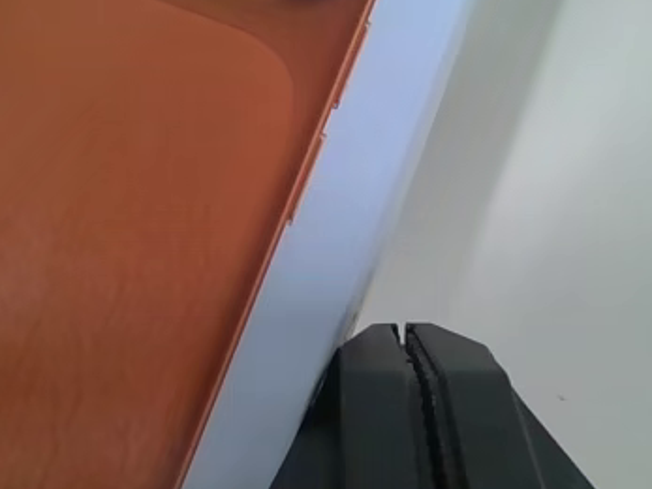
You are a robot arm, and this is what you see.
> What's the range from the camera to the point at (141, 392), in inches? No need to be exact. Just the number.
3
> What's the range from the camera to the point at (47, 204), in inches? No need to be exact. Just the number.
4
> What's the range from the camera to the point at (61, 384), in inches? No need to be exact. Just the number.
4
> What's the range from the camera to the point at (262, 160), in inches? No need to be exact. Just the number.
4
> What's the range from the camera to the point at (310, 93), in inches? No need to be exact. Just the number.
4
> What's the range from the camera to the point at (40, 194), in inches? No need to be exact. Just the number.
4
